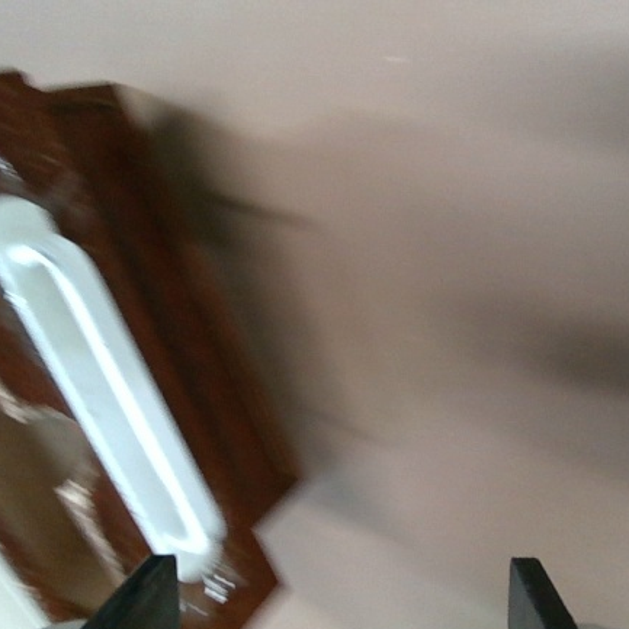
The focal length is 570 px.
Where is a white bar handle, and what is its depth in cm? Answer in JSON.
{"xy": [53, 283], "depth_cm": 28.1}
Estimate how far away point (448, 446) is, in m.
0.41
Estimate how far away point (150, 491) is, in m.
0.31
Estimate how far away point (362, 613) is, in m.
0.60
